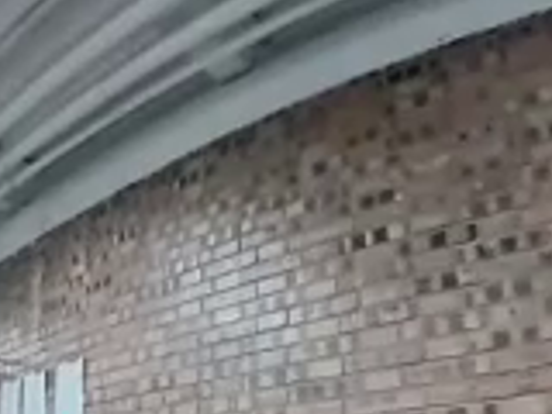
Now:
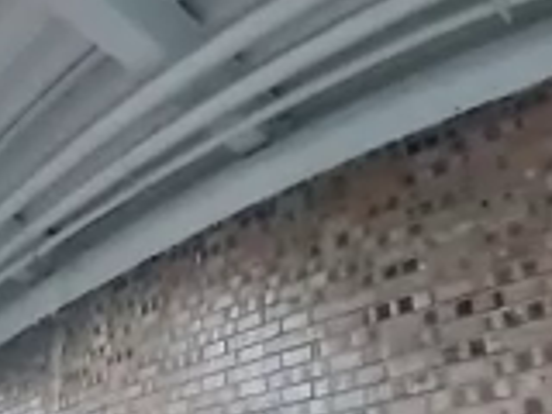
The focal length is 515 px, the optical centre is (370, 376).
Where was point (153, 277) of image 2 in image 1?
[131, 205]
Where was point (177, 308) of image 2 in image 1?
[155, 236]
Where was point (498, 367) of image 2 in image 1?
[469, 299]
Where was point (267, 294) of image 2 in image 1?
[244, 223]
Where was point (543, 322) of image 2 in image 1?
[515, 256]
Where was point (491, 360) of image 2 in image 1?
[462, 292]
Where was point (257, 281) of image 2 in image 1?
[234, 209]
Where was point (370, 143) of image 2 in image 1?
[352, 71]
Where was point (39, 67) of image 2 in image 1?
out of view
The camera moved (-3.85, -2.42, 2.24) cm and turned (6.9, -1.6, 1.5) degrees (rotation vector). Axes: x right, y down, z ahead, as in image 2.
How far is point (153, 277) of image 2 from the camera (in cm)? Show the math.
Match in image 1: (131, 205)
Lens distortion: too large to triangulate
Depth ≈ 199.9 cm
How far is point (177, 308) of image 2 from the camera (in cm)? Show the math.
Match in image 1: (155, 236)
Lens distortion: too large to triangulate
Depth ≈ 187.8 cm
